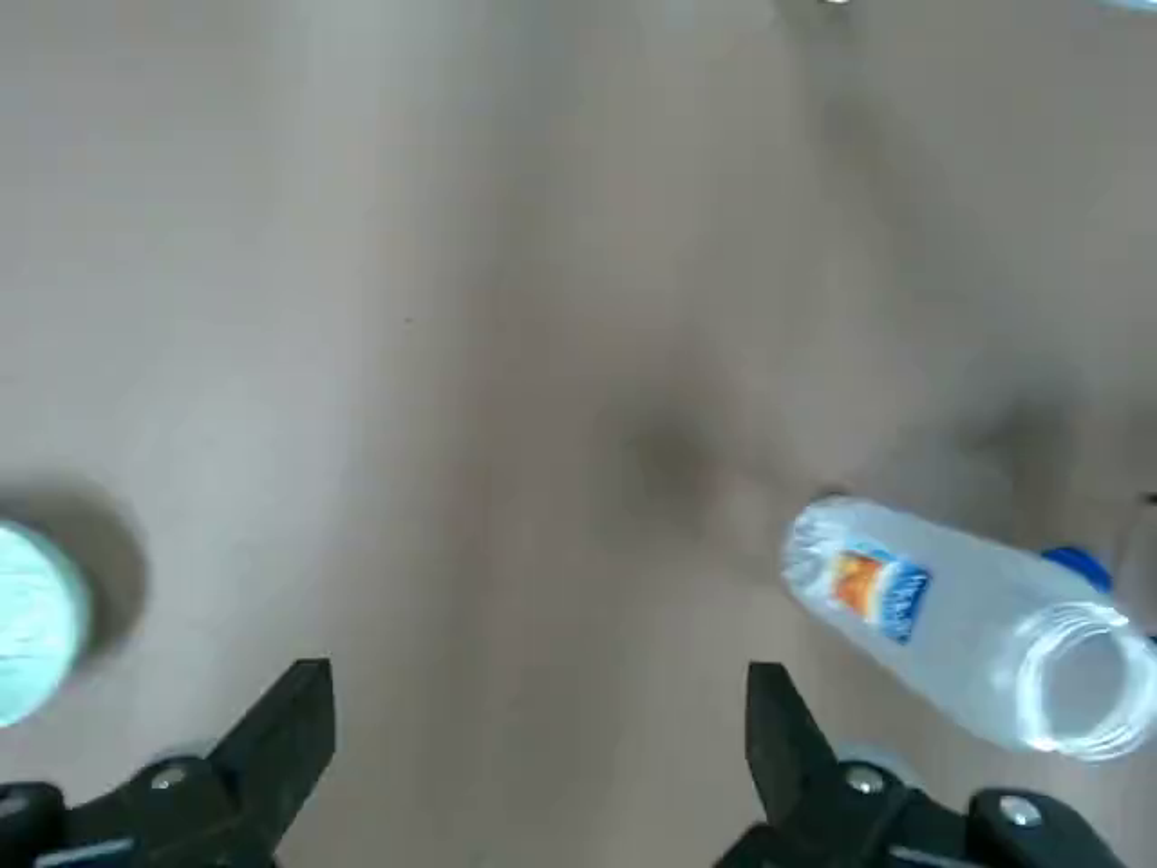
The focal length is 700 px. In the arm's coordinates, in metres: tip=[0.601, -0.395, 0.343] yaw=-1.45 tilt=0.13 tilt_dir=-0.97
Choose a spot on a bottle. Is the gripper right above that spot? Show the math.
Bottle: at (998, 633)
Spot straight below the gripper: (521, 483)
Gap right in the image ≈ 0.205 m
Gap up in the image ≈ -0.044 m
Image right, in the arm's axes = (cos(yaw), sin(yaw)) = (cos(-1.45), sin(-1.45)) = (0.121, -0.993)
Image up, in the arm's axes = (-sin(yaw), cos(yaw)) = (0.993, 0.121)
Move = gap right * image right + gap up * image up = 0.205 * (0.121, -0.993) + (-0.044) * (0.993, 0.121) = (-0.019, -0.209) m
New position = tip + move = (0.601, -0.395) + (-0.019, -0.209) = (0.582, -0.604) m
Distance to move = sqrt((-0.019)^2 + (-0.209)^2) = 0.210 m
Lined up (within 0.02 m)? 0.210 >= 0.02, so no
